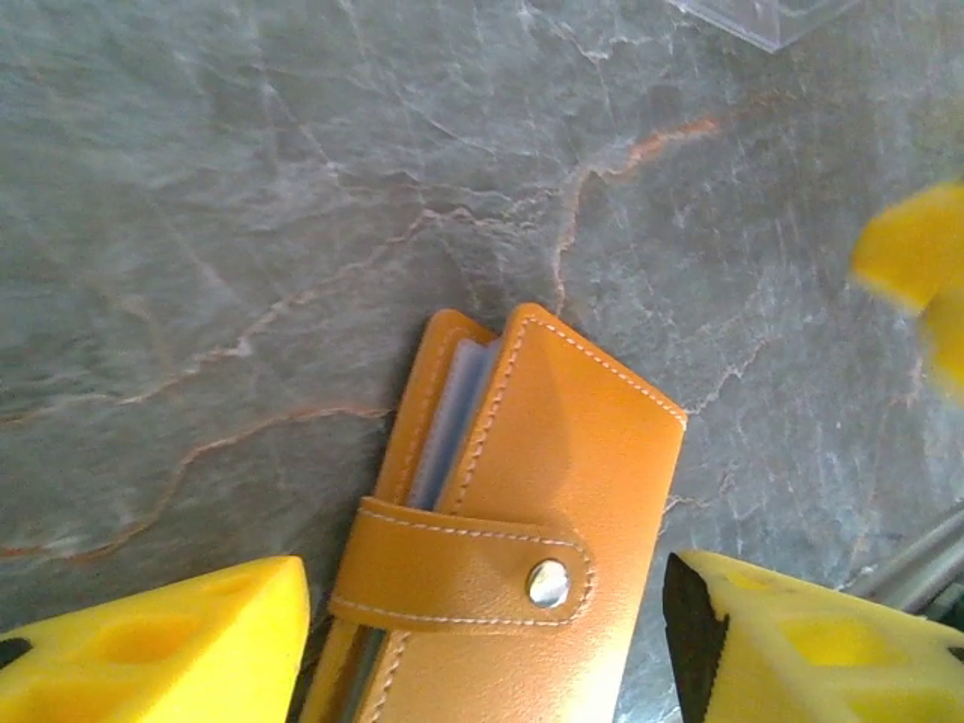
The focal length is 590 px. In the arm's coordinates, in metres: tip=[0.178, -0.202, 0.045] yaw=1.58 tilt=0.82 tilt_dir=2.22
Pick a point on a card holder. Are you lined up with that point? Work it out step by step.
Card holder: pixel (520, 527)
Spot straight below the gripper: (420, 556)
Error right in the picture ≈ 0.021 m
Error up in the picture ≈ 0.003 m
Picture right, in the arm's axes = (cos(yaw), sin(yaw)) = (cos(1.58), sin(1.58)) = (-0.009, 1.000)
Picture up, in the arm's axes = (-sin(yaw), cos(yaw)) = (-1.000, -0.009)
Move = error right × picture right + error up × picture up = 0.021 × (-0.009, 1.000) + 0.003 × (-1.000, -0.009) = (-0.003, 0.021) m
Target = tip + move = (0.178, -0.202) + (-0.003, 0.021) = (0.175, -0.181) m
Length of the move = √((-0.003)² + 0.021²) = 0.021 m
Lined up (within 0.02 m)? 0.021 ≥ 0.02, so no
